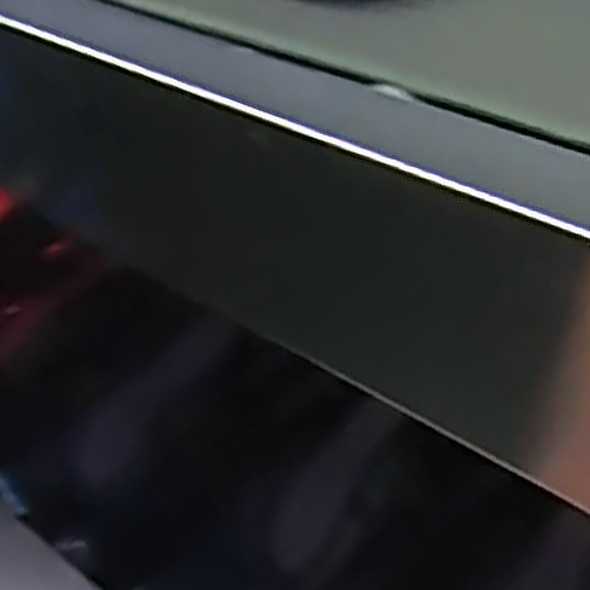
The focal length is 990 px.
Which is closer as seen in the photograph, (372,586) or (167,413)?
(372,586)

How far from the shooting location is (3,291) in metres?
1.152

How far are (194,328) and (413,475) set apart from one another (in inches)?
10.48

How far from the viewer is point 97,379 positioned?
3.405ft

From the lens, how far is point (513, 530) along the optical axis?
713 millimetres

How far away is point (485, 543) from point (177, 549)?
0.234m

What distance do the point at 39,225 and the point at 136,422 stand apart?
13.44 inches

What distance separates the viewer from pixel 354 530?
75.8cm

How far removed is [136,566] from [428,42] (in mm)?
495

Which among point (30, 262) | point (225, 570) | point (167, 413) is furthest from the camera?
point (30, 262)

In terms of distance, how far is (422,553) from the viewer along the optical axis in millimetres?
720

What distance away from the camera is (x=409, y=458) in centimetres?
76.9

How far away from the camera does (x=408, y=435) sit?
0.779 m

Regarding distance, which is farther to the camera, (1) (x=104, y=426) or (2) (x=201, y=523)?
(1) (x=104, y=426)

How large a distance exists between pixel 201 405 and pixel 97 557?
15.7 centimetres

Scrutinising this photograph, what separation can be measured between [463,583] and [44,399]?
0.541 meters

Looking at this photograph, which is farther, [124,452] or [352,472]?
[124,452]

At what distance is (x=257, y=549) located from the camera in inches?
30.13

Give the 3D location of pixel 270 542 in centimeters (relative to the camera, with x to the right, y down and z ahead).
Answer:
(-1.9, 18.9, 76.6)

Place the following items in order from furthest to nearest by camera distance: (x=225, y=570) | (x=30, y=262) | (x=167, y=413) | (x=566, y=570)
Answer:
(x=30, y=262), (x=167, y=413), (x=225, y=570), (x=566, y=570)

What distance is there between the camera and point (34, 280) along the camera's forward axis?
1.147 meters

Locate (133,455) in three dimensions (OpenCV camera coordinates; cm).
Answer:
(-14.0, 13.9, 87.4)

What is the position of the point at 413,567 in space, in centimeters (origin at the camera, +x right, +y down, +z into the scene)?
(8.6, 19.7, 71.6)
